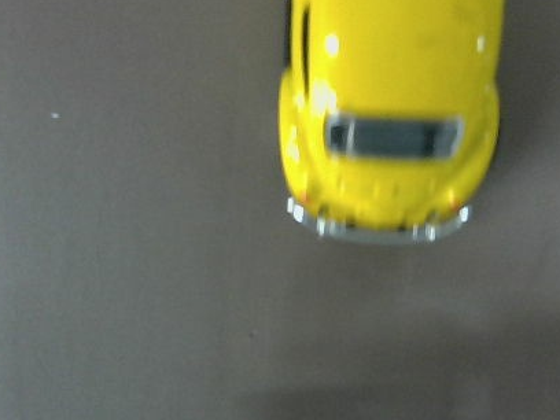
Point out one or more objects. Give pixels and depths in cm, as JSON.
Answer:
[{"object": "car", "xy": [391, 78], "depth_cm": 11.9}]

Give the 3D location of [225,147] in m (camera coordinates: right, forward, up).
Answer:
(-0.014, 0.161, 0.016)

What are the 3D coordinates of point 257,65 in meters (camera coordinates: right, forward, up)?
(-0.005, 0.159, 0.035)

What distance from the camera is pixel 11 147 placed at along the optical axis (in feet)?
0.538

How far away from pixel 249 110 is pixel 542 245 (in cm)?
8.1

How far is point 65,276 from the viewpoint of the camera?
0.546 ft

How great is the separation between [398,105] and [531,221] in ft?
0.201

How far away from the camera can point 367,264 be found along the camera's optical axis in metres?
0.162

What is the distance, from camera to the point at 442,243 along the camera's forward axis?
0.160m

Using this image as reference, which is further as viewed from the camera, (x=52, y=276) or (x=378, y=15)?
(x=52, y=276)

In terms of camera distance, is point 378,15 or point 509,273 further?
point 509,273

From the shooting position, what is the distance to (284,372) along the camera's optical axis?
0.543ft

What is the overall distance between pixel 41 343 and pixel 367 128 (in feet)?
0.347

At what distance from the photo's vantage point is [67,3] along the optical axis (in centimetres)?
16.0

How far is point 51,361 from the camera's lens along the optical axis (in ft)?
0.554

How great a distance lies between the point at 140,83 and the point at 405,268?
0.081 metres

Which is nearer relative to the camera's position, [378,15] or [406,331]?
[378,15]

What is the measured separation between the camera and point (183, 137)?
161 mm
